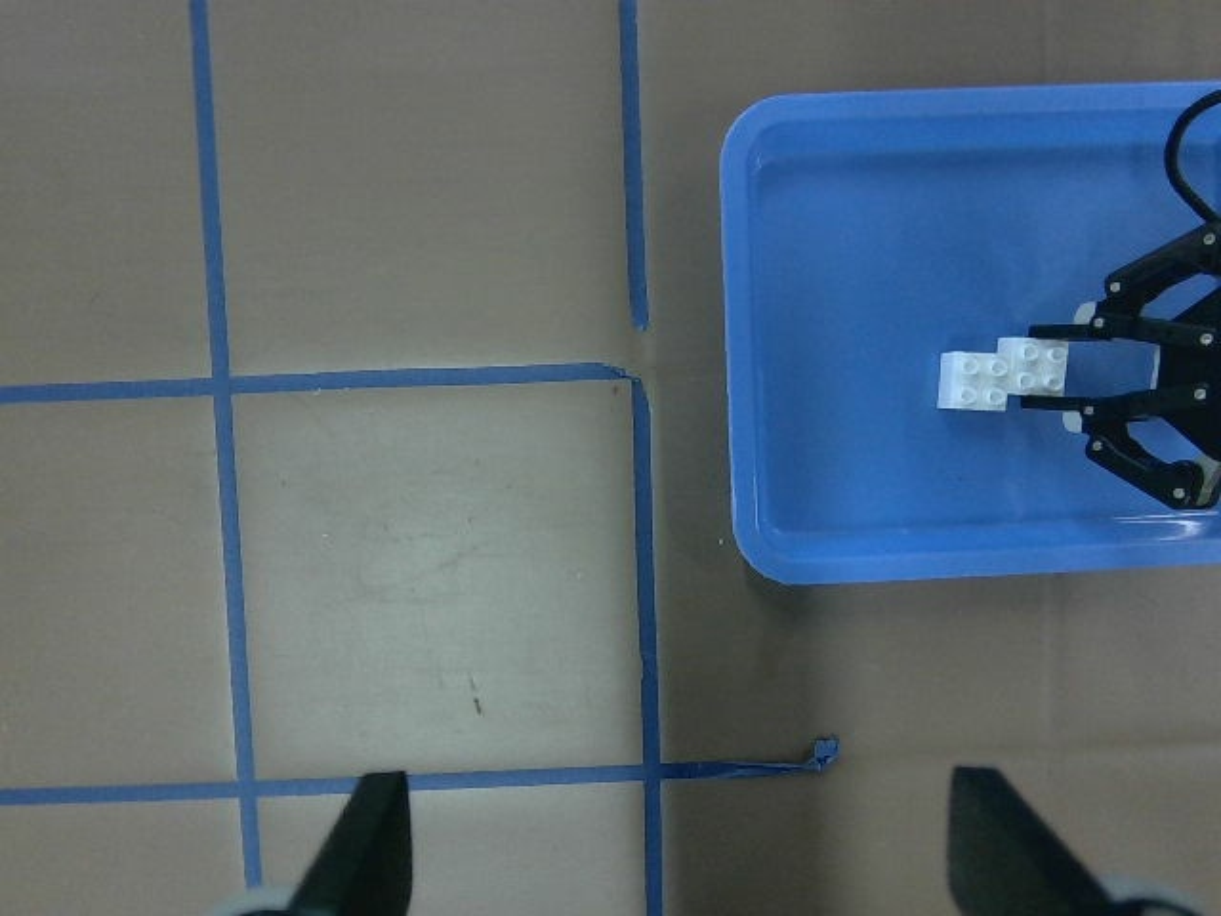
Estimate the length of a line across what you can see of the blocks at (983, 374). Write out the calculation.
Real size ≈ 6.9 cm
Endpoints: (939, 374), (1065, 374)
Size in pixels = 1065 − 939 = 126 px
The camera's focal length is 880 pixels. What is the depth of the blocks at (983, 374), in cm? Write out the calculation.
Distance from the camera = focal length × real size ÷ size in pixels = 880 × 6.9 ÷ 126 = 48.2 cm
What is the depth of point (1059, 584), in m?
0.526
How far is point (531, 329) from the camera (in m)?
0.510
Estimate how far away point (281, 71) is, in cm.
49.7
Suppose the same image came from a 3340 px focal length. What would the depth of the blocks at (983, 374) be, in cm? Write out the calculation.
Distance from the camera = focal length × real size ÷ size in pixels = 3340 × 6.9 ÷ 126 = 182.9 cm
